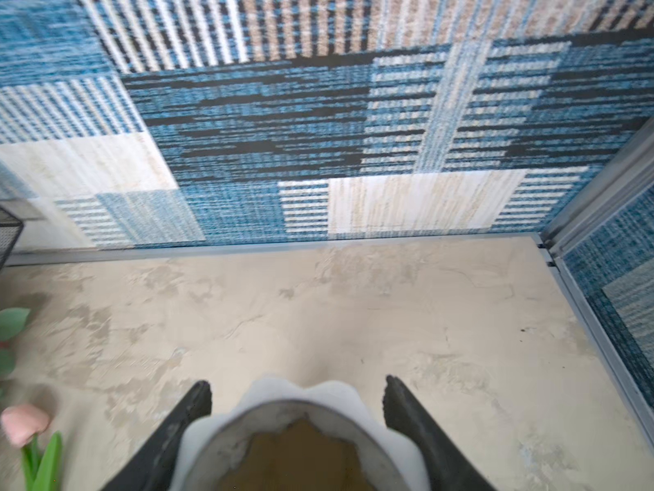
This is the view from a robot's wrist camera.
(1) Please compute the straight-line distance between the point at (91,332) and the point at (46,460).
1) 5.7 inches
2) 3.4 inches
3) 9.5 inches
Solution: 1) 5.7 inches
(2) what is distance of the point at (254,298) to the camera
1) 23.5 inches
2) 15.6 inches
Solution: 2) 15.6 inches
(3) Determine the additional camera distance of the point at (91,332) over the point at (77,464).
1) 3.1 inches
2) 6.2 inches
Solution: 1) 3.1 inches
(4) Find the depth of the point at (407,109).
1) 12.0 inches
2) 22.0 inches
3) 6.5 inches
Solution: 1) 12.0 inches
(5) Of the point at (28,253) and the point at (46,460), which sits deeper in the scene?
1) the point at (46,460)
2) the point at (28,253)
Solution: 2) the point at (28,253)
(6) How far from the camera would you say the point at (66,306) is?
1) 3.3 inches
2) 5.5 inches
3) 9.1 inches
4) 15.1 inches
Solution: 4) 15.1 inches
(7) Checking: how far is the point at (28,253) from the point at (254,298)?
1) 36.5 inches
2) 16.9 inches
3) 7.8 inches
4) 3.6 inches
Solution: 2) 16.9 inches
